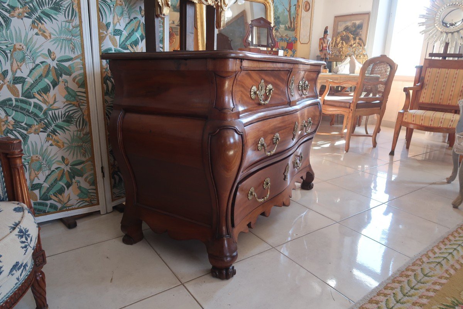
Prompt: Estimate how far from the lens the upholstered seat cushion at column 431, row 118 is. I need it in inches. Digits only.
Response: 135.0

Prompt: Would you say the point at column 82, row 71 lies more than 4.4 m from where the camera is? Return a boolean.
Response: false

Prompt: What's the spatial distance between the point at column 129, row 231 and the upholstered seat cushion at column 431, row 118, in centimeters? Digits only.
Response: 283.5

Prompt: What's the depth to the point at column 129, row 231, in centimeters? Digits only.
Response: 188.2

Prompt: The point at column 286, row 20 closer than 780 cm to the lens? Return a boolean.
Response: true

